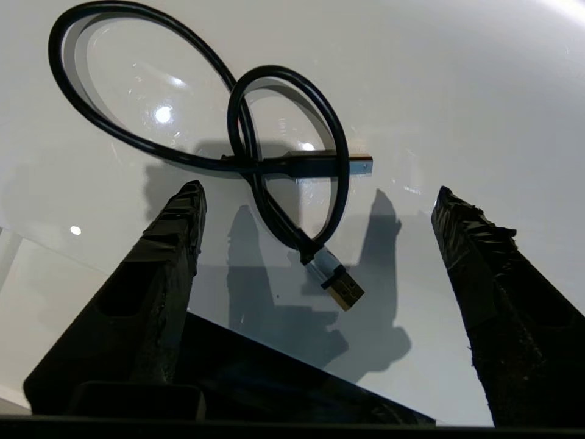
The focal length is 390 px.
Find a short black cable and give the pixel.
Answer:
(259, 152)

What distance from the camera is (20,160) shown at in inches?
6.45

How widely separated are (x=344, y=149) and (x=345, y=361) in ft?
0.311

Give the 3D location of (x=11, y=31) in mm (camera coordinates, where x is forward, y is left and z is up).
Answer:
(160, 117, 78)

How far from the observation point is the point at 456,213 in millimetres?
119

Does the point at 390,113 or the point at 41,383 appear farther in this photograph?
the point at 390,113

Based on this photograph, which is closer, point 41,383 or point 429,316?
point 41,383

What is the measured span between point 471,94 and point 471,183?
0.128 ft

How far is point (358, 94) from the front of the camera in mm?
169

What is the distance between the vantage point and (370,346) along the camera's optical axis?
17.8 cm

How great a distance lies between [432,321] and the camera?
0.588ft

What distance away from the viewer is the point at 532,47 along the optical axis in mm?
172

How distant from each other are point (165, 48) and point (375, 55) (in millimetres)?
89

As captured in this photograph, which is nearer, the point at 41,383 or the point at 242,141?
the point at 41,383

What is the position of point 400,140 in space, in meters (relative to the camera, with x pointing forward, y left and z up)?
(0.172, -0.047, 0.034)

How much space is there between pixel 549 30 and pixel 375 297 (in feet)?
0.456

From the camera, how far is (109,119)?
158mm

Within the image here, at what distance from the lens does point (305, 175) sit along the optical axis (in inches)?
6.38
